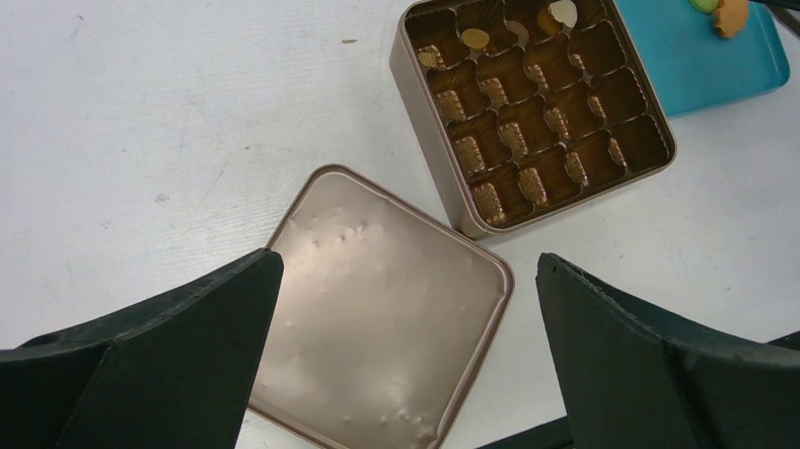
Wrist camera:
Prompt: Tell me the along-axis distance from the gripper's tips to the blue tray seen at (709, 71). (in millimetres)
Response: 307 millimetres

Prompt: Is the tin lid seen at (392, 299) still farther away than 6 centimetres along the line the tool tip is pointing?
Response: yes

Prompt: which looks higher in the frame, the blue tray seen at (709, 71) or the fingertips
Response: the blue tray seen at (709, 71)

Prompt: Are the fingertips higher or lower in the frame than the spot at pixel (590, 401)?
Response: higher

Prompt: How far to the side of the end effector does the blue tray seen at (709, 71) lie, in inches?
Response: right 11.5 inches

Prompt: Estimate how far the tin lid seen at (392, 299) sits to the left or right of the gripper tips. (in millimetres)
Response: left 18 millimetres

